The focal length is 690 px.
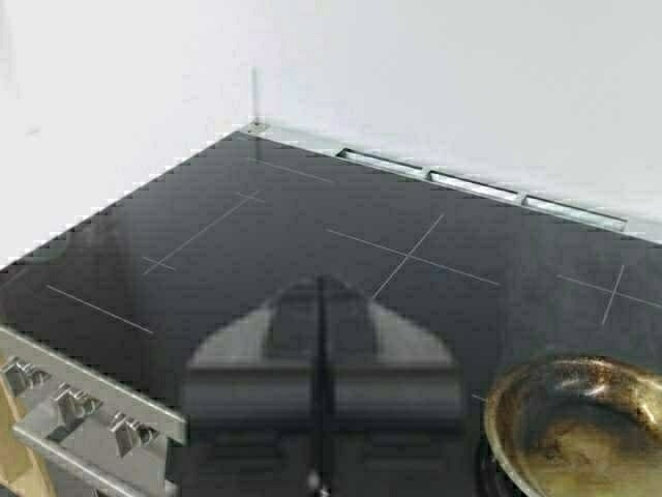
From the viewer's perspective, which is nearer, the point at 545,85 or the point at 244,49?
the point at 545,85

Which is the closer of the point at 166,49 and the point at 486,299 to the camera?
the point at 486,299

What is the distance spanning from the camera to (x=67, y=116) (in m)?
1.097

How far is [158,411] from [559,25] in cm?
61.6

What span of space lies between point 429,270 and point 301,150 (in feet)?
1.116

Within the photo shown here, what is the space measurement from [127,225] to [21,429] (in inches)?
10.12

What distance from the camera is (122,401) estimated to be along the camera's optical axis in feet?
1.949

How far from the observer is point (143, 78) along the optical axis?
1.166 meters

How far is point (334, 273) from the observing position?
2.467 feet

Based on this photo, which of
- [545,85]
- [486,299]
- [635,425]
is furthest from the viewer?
[545,85]

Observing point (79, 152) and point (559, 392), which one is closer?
point (559, 392)

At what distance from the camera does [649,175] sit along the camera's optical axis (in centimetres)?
83.3

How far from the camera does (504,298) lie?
28.20 inches

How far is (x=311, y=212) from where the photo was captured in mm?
857

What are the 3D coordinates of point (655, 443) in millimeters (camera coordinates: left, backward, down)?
(-263, -557, 141)

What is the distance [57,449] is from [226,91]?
2.056 feet

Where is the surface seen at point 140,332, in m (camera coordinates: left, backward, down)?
(0.183, -0.661, 0.061)

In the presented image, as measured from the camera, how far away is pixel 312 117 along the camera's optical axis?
103.6 cm

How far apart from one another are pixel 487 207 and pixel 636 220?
18.4 centimetres

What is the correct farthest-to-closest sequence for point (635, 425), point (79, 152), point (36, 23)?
point (36, 23) > point (79, 152) > point (635, 425)

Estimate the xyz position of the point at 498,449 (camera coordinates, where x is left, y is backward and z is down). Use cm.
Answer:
(-12.8, -52.7, 13.8)

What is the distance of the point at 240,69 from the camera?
1057 millimetres

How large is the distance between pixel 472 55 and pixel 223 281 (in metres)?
0.428
